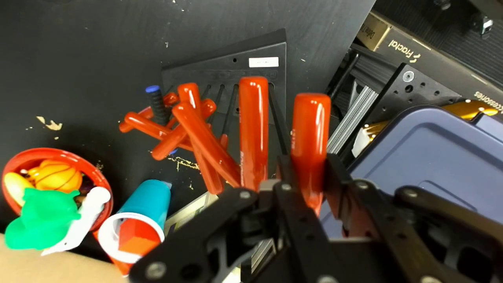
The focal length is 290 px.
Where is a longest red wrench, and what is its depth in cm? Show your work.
Pixel: (310, 129)
Opposite edges: (291, 151), (326, 155)
Size in pixels = sqrt((326 - 291)**2 + (155 - 151)**2) = 35 px
True size ~ 2.0 cm
Distance = focal length * true size / size in pixels = 290 * 2.0 / 35 = 16.6 cm
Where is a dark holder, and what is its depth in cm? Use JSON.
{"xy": [224, 67], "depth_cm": 43.7}
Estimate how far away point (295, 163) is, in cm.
16.3
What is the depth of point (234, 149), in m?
0.50
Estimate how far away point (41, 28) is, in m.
0.42
